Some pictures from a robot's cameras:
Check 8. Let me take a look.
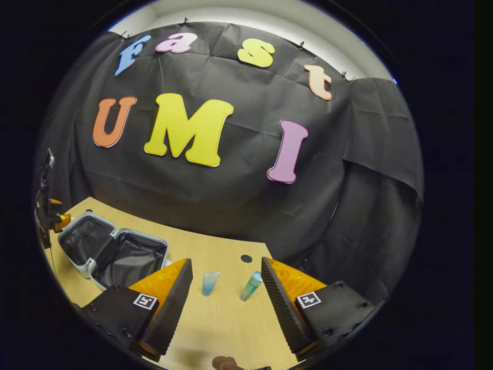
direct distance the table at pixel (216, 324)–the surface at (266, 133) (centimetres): 87
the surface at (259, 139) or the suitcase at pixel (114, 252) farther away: surface at (259, 139)
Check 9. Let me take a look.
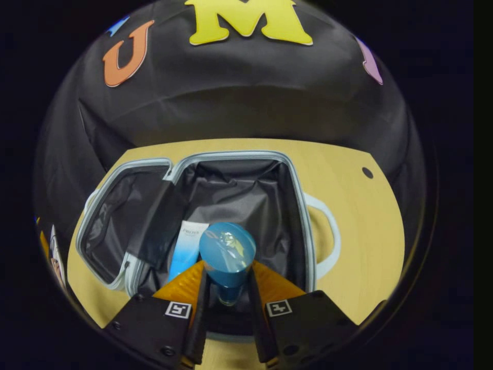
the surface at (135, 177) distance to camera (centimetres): 38
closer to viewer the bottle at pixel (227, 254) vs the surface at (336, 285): bottle at pixel (227, 254)
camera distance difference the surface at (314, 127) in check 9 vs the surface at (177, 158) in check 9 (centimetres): 10
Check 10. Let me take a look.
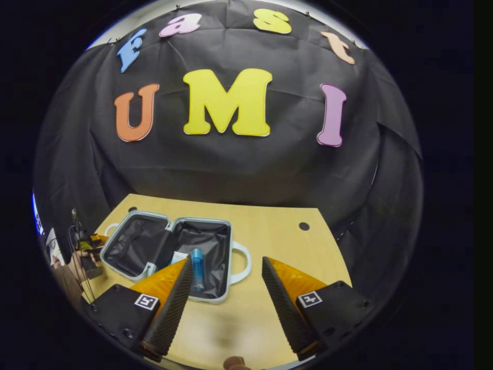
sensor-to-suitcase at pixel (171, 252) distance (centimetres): 47
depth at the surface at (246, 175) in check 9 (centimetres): 35
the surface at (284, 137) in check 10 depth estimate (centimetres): 71
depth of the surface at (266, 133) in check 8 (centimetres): 76
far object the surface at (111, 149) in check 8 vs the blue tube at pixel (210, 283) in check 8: surface at (111, 149) in check 8
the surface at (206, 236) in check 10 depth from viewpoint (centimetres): 59
